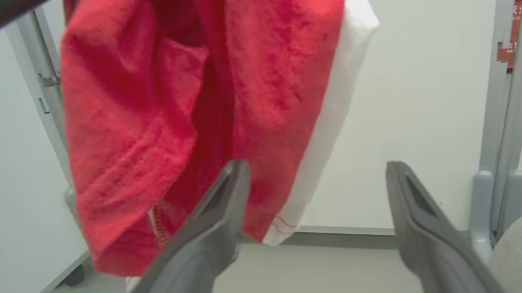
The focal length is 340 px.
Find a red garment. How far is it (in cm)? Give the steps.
Position in the image: (205, 11)
Edge pixels: (64, 85), (341, 19)
Size in the image = sqrt((341 - 64)^2 + (85 - 19)^2) = 285 px
Physical size ≈ 9.0 cm
Depth = focal length * physical size / size in the image = 340 * 9.0 / 285 = 10.7 cm
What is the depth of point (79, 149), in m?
0.106
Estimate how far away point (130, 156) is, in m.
0.107
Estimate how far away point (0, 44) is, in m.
0.630
